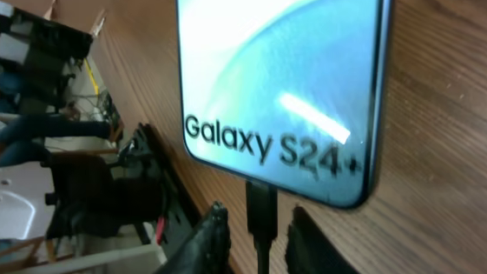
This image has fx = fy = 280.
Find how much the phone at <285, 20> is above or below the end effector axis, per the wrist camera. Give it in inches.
up by 2.5

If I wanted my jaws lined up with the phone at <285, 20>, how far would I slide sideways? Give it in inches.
right by 0.2

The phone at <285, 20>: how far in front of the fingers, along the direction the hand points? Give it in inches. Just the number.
0.4

